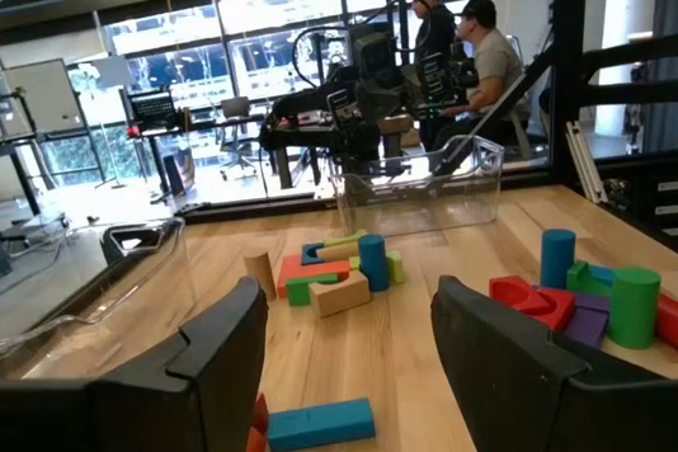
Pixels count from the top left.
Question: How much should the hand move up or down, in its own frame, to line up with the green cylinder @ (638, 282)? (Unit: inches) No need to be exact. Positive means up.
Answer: -3

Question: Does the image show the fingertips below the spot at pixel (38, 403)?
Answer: no

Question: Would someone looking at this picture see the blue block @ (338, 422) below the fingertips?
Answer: yes

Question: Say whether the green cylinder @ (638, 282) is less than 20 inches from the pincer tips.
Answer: yes

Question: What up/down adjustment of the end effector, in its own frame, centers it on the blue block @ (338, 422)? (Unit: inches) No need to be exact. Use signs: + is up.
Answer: -6

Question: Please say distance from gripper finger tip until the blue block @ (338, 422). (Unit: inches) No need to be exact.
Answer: 8

